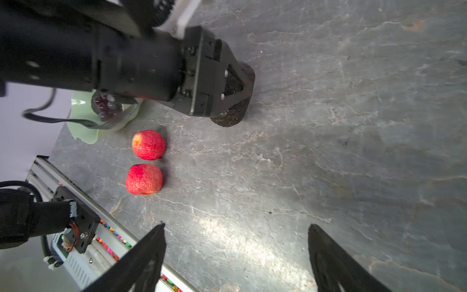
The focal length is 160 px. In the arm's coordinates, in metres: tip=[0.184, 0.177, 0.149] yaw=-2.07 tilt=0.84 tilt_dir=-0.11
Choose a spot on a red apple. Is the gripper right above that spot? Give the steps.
Red apple: at (145, 174)
Spot straight below the gripper: (275, 210)
Offset right in the image ≈ -0.198 m
Offset up in the image ≈ 0.049 m
Image right, in the arm's axes = (cos(yaw), sin(yaw)) = (cos(-2.07), sin(-2.07)) = (-0.479, -0.878)
Image up, in the arm's axes = (-sin(yaw), cos(yaw)) = (0.878, -0.479)
Move = offset right × image right + offset up × image up = -0.198 × (-0.479, -0.878) + 0.049 × (0.878, -0.479) = (0.138, 0.150) m
New position = tip + move = (0.184, 0.177) + (0.138, 0.150) = (0.322, 0.327) m
Distance to move = √(0.138² + 0.150²) = 0.204 m
Lined up (within 0.02 m)? 0.204 ≥ 0.02, so no
